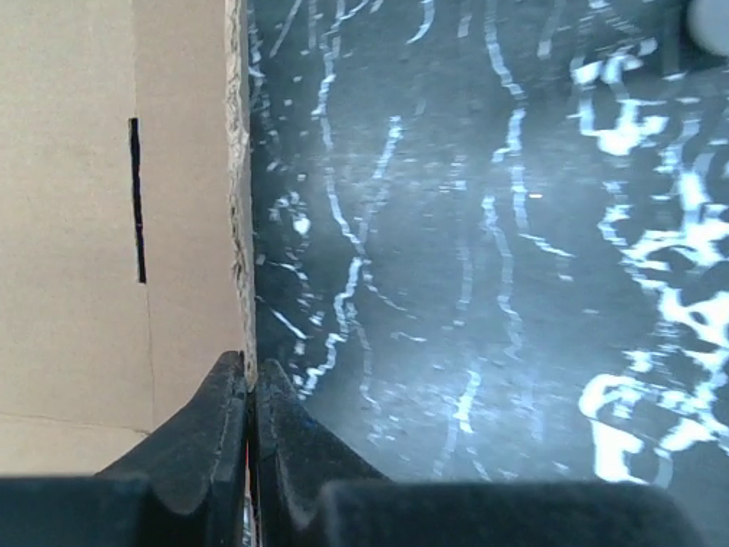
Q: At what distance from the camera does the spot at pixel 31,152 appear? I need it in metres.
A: The spot at pixel 31,152 sits about 0.234 metres away.
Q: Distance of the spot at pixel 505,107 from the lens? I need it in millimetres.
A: About 273 millimetres.
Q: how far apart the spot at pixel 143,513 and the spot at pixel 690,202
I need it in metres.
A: approx 0.285 metres
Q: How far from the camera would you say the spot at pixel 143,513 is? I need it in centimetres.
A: The depth is 3.7 centimetres.
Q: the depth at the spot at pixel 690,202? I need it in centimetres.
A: That's 27.9 centimetres.
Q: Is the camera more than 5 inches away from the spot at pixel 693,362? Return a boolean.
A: True
